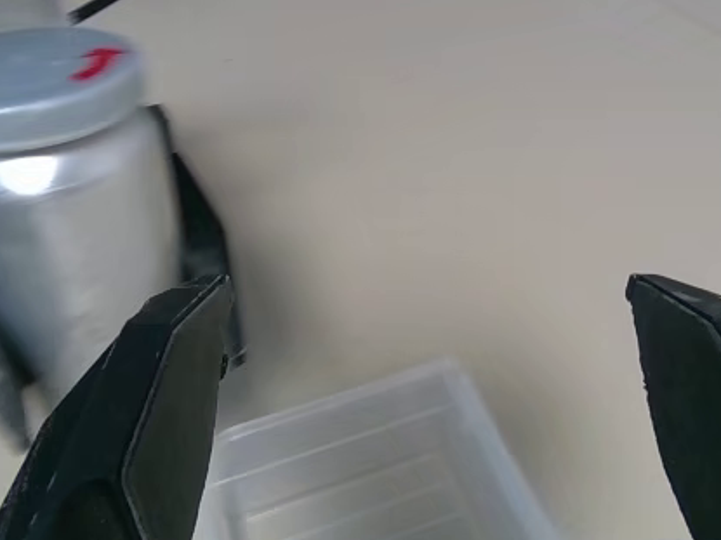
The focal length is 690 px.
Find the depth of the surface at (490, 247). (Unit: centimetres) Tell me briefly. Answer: The camera is separated from the surface at (490, 247) by 35.1 centimetres.
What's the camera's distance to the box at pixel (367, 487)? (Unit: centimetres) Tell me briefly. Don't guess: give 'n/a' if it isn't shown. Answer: The camera is separated from the box at pixel (367, 487) by 25.6 centimetres.
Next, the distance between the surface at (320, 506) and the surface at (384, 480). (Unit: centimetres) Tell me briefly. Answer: The real-world distance between the surface at (320, 506) and the surface at (384, 480) is approximately 2.6 centimetres.
